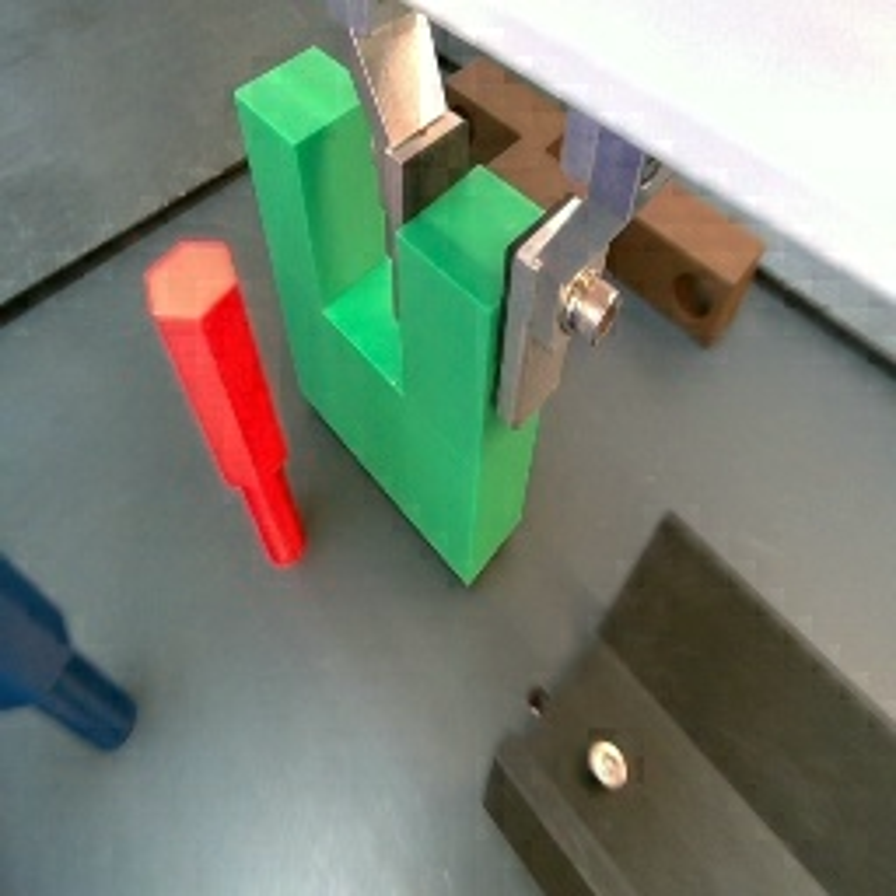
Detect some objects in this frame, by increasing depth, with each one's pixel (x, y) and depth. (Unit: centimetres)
red hexagonal peg: [194, 295]; 12.8 cm
blue peg: [40, 666]; 13.8 cm
brown block: [680, 253]; 24.5 cm

